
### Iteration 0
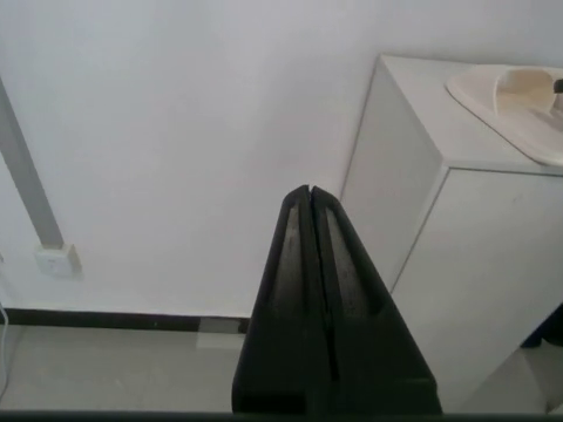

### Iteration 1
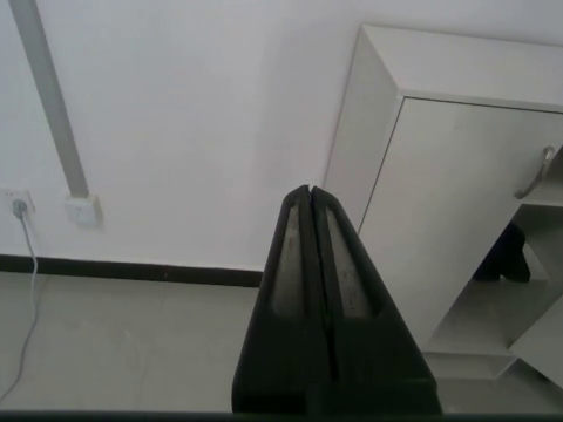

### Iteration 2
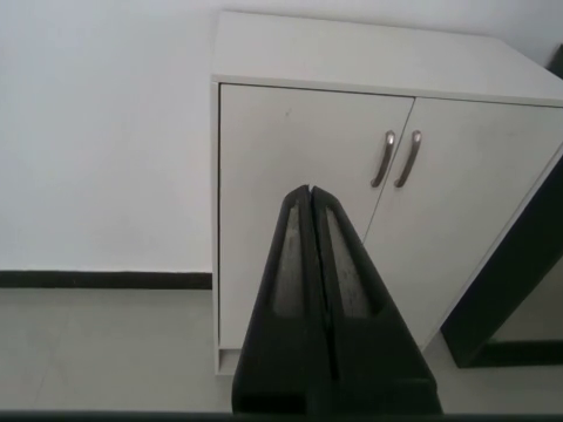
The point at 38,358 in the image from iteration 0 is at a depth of 95.1 cm.
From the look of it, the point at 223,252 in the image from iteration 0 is 84.5 cm from the camera.
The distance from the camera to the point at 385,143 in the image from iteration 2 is 53.1 cm.
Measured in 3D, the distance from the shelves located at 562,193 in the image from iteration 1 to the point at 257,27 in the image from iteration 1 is 64.2 cm.
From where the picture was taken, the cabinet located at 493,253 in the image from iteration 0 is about 44.1 cm away.
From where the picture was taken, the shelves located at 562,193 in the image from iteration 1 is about 72.0 cm away.
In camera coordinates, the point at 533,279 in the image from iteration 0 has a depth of 48.4 cm.
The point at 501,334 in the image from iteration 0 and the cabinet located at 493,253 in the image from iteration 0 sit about 21.5 cm from each other.
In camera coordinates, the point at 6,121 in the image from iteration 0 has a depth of 61.4 cm.
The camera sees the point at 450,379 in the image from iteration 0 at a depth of 68.6 cm.
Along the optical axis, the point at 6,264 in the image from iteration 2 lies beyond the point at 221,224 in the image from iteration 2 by 43.1 cm.
